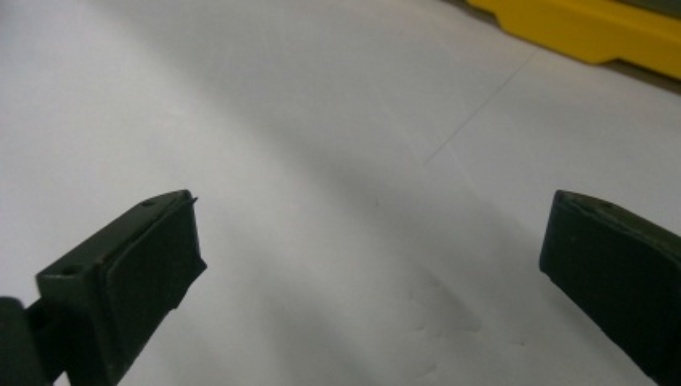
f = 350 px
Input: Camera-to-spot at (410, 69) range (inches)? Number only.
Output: 7.3
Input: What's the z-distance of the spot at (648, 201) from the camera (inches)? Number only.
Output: 5.4
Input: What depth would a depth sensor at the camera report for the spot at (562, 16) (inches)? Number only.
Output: 6.8
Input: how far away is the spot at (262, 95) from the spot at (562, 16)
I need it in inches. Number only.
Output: 6.1
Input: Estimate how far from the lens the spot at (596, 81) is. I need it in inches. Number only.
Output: 6.8
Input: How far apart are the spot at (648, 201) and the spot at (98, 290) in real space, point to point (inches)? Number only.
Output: 7.1
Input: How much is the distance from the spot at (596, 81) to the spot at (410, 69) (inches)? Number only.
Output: 3.6
